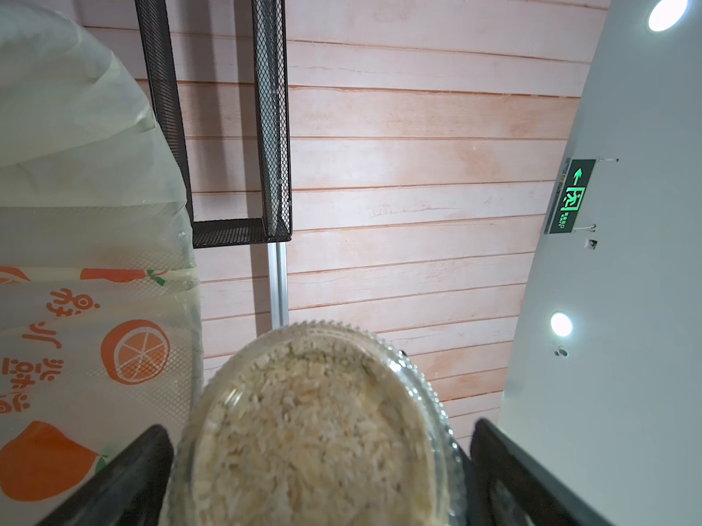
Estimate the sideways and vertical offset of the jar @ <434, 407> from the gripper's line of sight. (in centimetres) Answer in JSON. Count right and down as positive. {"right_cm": 3.0, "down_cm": -2.0}
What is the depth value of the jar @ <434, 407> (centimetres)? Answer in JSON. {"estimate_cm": 7.9}
